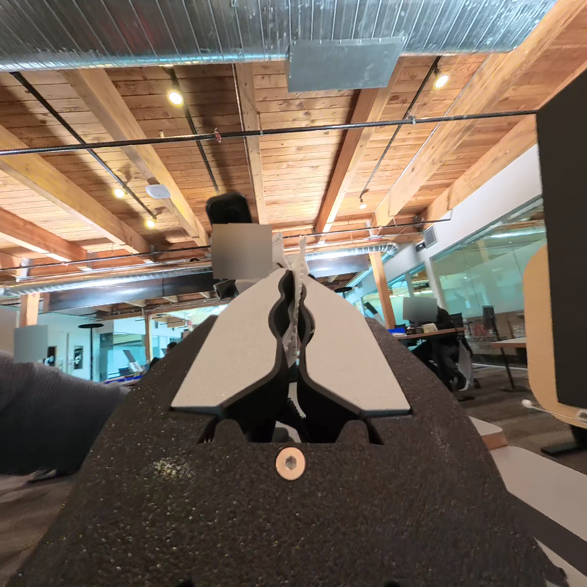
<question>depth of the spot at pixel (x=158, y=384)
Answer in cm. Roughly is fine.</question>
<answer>around 7 centimeters</answer>
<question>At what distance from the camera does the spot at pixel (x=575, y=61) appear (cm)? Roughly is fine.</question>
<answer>around 267 centimeters</answer>
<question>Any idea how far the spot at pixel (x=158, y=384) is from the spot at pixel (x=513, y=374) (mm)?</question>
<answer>around 5204 millimeters</answer>
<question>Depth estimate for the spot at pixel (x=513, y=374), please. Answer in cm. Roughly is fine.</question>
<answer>around 379 centimeters</answer>
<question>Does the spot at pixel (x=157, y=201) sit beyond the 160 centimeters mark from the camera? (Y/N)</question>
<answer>Y</answer>
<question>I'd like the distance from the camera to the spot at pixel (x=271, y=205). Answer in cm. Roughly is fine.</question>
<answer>around 446 centimeters</answer>
